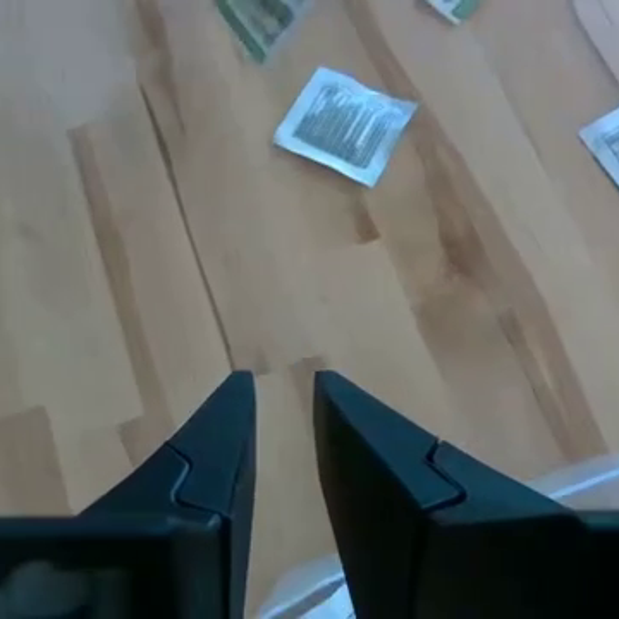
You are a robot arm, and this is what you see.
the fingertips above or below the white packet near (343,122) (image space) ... Below.
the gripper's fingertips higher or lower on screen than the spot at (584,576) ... Higher.
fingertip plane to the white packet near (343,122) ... 20 centimeters.
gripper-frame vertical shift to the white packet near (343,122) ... 4 centimeters up.
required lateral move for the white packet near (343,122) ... Right.
